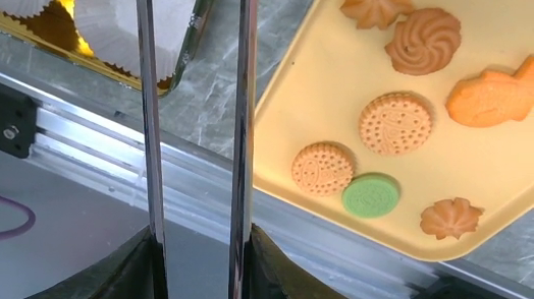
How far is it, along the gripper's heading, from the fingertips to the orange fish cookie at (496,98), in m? Around 0.122 m
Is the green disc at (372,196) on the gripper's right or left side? Right
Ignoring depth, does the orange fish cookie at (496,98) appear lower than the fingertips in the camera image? No
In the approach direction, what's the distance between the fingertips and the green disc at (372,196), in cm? Around 12.2 cm
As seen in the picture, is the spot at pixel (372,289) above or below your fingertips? Below
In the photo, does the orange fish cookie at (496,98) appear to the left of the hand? No
